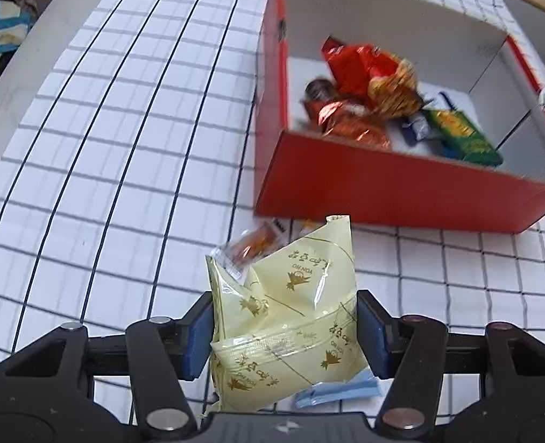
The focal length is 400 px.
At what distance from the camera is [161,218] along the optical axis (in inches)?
12.07

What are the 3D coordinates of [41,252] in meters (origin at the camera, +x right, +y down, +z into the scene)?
(-0.177, 0.025, 0.272)

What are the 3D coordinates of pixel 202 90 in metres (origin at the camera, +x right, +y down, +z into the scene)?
(-0.069, -0.127, 0.375)

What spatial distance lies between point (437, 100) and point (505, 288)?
220mm

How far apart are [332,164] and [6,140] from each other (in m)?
0.290

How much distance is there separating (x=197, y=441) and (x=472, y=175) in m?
0.261

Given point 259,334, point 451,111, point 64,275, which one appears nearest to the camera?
point 259,334

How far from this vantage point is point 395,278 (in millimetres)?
322

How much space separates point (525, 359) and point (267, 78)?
282 mm

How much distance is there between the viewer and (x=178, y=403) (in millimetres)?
66

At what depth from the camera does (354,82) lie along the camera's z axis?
0.355 metres

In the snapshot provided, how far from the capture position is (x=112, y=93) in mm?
353

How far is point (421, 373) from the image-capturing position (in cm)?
7.5

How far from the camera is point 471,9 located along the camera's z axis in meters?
0.607

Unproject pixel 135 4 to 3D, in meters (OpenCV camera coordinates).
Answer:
(-0.171, -0.264, 0.423)

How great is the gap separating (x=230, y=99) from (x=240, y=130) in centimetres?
4.0

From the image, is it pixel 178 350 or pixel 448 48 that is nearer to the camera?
pixel 178 350

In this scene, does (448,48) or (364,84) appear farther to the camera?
(448,48)

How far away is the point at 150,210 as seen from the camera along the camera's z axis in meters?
0.308

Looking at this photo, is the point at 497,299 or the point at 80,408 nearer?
the point at 80,408

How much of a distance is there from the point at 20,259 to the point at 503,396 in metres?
0.312

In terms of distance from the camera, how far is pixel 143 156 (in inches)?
12.92

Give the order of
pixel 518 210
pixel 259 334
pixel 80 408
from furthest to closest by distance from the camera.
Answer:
pixel 518 210 → pixel 259 334 → pixel 80 408
